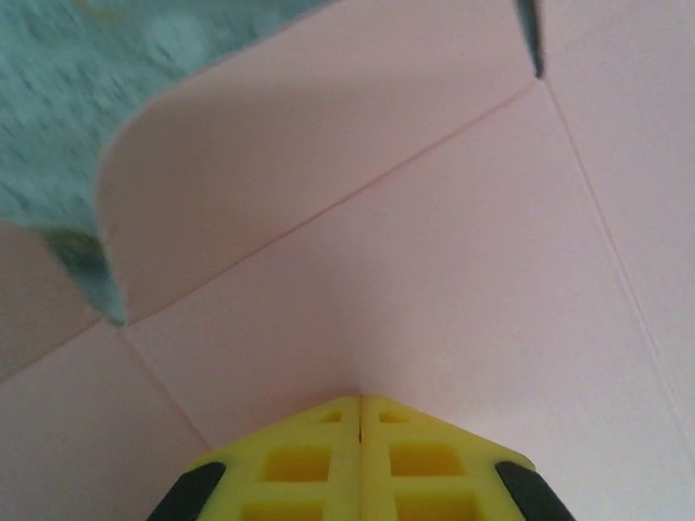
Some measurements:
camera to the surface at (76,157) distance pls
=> 0.08 m
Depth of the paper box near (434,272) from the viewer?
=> 0.10 m
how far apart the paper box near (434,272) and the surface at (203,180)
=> 0.05 m
